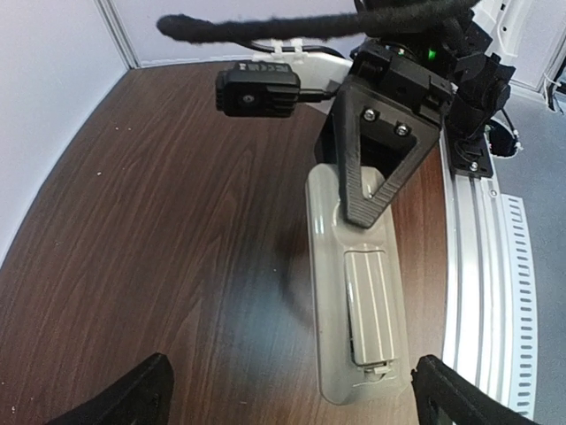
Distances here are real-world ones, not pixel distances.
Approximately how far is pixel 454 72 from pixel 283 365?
321 mm

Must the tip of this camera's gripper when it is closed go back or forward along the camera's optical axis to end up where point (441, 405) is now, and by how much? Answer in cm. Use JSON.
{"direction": "back", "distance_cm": 2.2}

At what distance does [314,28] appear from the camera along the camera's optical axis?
0.066 m

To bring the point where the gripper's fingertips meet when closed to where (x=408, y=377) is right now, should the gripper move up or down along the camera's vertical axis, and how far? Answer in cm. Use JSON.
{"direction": "down", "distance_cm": 2.8}

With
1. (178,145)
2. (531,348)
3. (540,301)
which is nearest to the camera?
(531,348)

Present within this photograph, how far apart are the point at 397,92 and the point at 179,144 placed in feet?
1.234

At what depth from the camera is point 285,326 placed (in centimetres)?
29.5

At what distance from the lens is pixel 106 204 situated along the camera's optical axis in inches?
15.76

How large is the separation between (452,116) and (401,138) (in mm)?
298

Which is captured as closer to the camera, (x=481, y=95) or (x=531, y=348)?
(x=531, y=348)

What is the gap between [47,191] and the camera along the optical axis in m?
0.436

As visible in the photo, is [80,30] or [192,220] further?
[80,30]

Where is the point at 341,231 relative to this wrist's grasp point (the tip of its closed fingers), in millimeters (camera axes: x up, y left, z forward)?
(48, -25, 56)

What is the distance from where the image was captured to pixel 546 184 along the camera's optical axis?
1.126 feet

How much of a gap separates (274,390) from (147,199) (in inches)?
11.99

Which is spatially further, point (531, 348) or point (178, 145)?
point (178, 145)

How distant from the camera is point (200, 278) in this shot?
32.9cm

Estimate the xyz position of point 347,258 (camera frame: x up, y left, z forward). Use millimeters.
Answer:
(-18, -28, 144)

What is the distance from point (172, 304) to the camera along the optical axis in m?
0.315

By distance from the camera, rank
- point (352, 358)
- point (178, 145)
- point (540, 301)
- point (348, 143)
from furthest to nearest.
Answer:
point (178, 145) > point (540, 301) > point (348, 143) > point (352, 358)

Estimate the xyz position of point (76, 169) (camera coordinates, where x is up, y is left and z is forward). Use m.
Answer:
(0.097, 0.399, 0.452)

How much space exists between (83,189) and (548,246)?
719 millimetres

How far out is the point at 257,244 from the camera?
0.343 m

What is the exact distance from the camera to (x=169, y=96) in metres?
0.519

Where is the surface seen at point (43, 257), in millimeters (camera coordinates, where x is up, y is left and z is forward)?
(-57, 398, 365)

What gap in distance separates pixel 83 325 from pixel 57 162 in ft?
1.223

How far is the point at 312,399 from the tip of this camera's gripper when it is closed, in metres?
0.203
